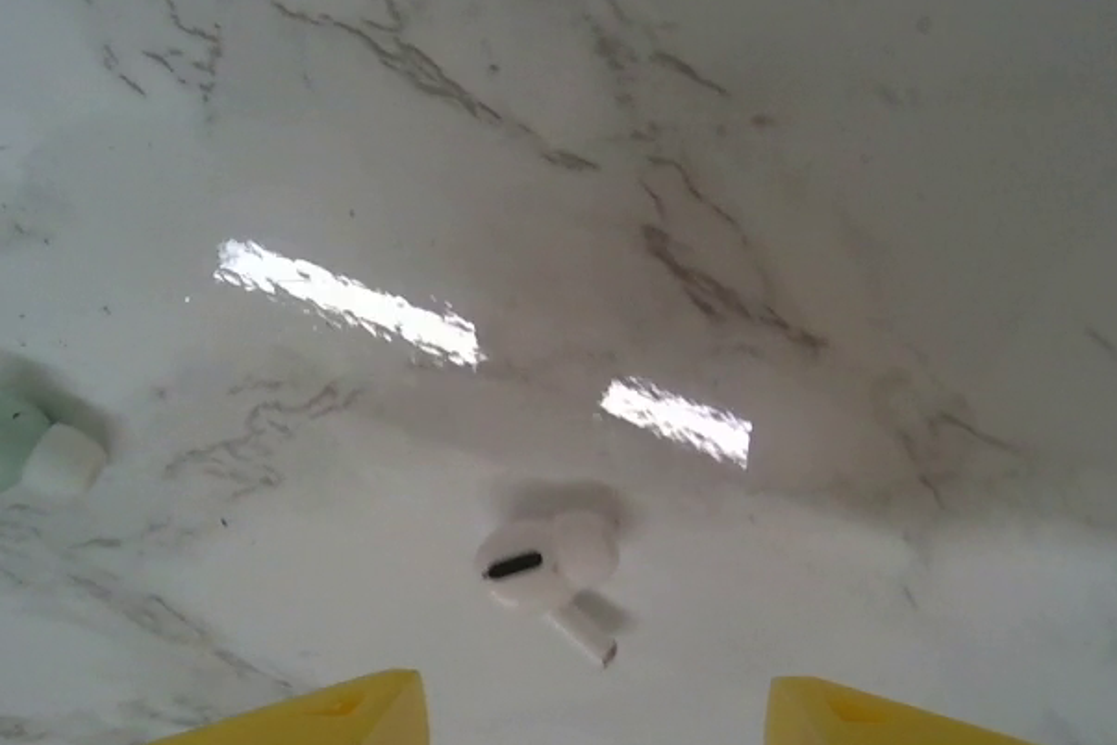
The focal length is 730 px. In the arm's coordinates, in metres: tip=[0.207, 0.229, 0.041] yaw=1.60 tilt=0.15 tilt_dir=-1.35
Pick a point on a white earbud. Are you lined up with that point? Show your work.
White earbud: at (547, 568)
Going straight down, the gripper lands at: (621, 571)
Error right in the picture ≈ -0.011 m
Error up in the picture ≈ 0.003 m
Picture right, in the arm's axes = (cos(yaw), sin(yaw)) = (cos(1.60), sin(1.60)) = (-0.029, 1.000)
Picture up, in the arm's axes = (-sin(yaw), cos(yaw)) = (-1.000, -0.029)
Move = error right × picture right + error up × picture up = -0.011 × (-0.029, 1.000) + 0.003 × (-1.000, -0.029) = (-0.003, -0.011) m
Goal = tip + move = (0.207, 0.229) + (-0.003, -0.011) = (0.204, 0.218) m
Length of the move = √((-0.003)² + (-0.011)²) = 0.011 m
Lined up (within 0.02 m)? 0.011 < 0.02, so yes
